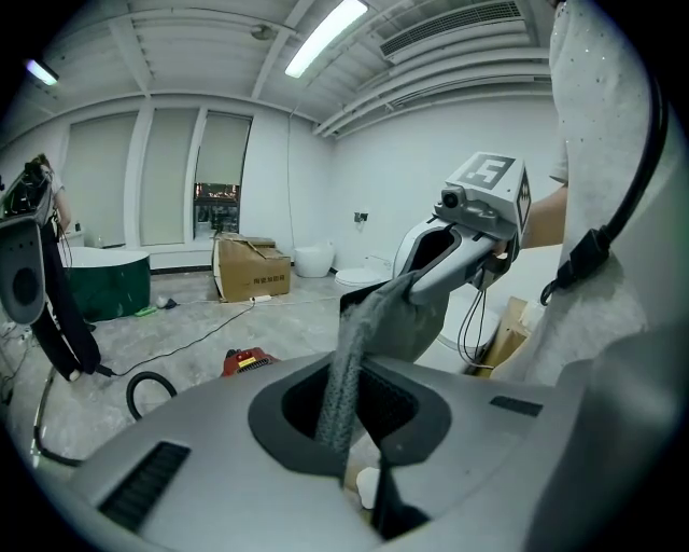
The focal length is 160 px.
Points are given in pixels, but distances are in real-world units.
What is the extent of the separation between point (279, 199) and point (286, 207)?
0.19m

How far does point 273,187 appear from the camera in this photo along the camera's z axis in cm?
247.5

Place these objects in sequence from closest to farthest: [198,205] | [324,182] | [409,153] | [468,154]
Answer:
1. [468,154]
2. [409,153]
3. [198,205]
4. [324,182]

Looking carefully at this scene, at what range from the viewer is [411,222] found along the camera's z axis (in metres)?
1.78

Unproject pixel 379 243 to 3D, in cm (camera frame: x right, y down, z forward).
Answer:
(49.1, -43.8, 218.5)

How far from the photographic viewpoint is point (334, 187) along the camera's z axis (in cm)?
285.4

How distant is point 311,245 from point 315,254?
0.74m

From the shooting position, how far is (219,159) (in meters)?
1.88

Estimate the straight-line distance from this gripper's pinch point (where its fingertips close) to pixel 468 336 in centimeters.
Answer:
97.2

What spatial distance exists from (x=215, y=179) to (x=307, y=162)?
1.62 metres

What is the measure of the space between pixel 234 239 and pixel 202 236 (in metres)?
1.46

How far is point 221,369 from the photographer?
2.639 ft

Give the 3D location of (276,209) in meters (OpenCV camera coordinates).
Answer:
(-1.189, -1.146, 2.623)

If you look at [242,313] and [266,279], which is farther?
[266,279]

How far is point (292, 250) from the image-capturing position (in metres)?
3.01

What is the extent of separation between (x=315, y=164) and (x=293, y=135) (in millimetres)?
683

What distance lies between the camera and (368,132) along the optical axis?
2.09 m

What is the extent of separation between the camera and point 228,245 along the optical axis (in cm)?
140.3

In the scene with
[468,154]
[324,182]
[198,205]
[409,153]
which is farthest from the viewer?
[324,182]

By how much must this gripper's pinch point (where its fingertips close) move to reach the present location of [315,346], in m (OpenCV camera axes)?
(-0.228, 0.515, 1.103)

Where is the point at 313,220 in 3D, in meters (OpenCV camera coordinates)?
(-0.588, -1.067, 3.064)

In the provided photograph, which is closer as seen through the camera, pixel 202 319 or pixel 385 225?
pixel 202 319

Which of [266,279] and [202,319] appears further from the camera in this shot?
[266,279]

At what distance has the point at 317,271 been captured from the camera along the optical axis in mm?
2659

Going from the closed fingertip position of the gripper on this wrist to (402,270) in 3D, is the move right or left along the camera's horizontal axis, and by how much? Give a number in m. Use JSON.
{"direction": "right", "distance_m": 0.051}

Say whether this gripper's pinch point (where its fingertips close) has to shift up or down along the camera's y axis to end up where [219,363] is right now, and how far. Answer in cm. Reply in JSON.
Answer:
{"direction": "down", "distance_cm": 53.5}

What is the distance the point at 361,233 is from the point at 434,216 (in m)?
2.32
